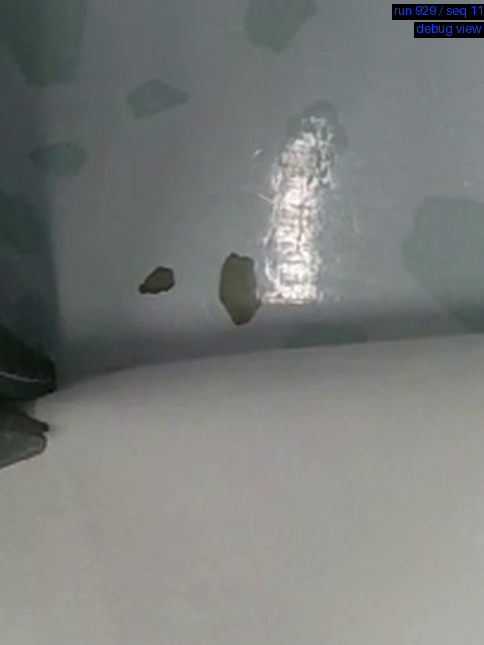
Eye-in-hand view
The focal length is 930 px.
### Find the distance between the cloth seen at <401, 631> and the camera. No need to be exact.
about 6 inches

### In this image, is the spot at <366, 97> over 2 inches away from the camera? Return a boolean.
true

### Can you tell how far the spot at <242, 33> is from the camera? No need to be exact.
about 5 inches

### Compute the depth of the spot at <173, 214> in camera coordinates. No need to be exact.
about 5 inches

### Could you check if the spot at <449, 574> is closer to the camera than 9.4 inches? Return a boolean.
true

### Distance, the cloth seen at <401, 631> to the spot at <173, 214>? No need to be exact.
about 3 inches

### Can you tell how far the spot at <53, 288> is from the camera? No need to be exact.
about 6 inches

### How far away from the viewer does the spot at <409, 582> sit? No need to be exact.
about 6 inches

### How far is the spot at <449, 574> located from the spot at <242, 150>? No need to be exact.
about 3 inches

